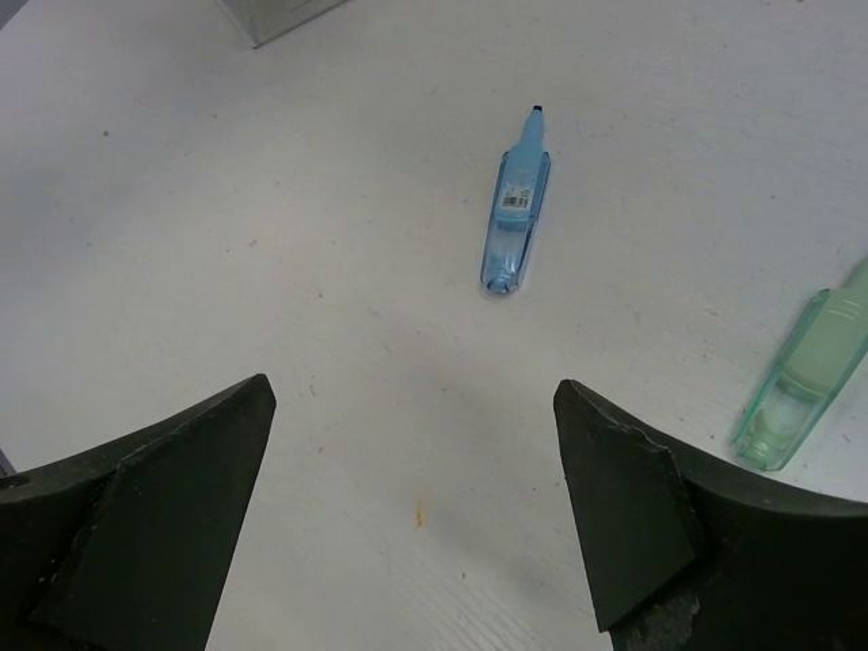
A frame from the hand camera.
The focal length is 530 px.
Operator: Report the depth value at the blue marker. (Unit: millimeters) Answer in a sentence.
Robot: The blue marker is at a depth of 285 millimetres.
Operator: will need to grip the blue marker, how wide is it
(Unit: millimeters) Answer in a sentence.
Robot: In reality, the blue marker is 25 millimetres wide.
